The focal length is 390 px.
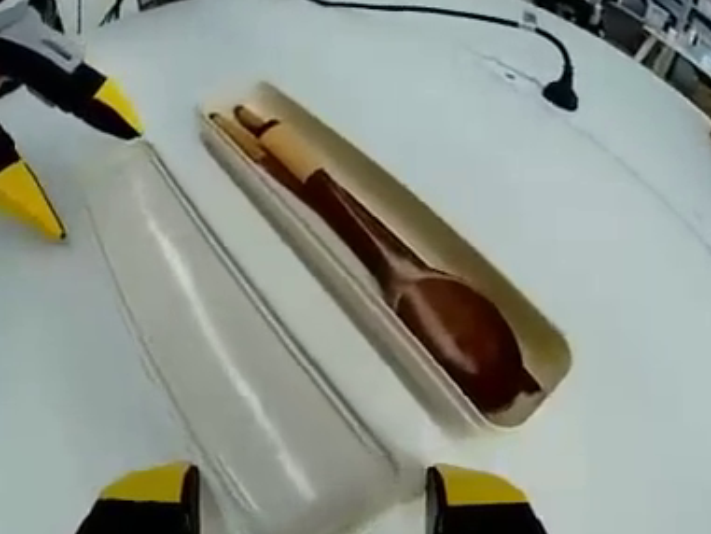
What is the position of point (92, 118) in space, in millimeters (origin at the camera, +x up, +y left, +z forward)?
(97, 159, 193)

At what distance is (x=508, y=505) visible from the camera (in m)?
0.076

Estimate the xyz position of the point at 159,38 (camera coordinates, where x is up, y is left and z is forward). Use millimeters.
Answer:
(273, 215, 361)

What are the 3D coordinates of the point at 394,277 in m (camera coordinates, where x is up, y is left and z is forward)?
(-0.004, -0.015, 0.154)

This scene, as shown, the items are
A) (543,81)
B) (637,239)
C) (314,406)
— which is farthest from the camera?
(543,81)

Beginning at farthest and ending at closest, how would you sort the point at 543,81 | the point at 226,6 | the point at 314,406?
the point at 226,6
the point at 543,81
the point at 314,406

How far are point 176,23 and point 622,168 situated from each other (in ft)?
1.708

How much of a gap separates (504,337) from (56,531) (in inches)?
7.12

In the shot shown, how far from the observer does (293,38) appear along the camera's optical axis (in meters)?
0.354

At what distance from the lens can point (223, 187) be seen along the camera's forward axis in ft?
0.655

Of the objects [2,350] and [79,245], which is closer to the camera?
[2,350]

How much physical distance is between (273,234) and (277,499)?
0.117 meters

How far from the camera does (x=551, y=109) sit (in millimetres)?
314

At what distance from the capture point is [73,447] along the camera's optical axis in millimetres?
109

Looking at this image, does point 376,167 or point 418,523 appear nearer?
point 418,523

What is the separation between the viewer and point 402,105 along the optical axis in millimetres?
274

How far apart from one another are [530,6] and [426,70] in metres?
0.697

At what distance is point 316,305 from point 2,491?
158 mm

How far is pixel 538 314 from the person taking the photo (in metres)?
0.137

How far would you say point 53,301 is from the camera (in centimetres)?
14.5

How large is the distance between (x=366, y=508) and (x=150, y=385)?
0.300ft

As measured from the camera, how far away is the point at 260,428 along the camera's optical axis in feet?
0.414

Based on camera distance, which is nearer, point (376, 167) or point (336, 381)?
point (336, 381)
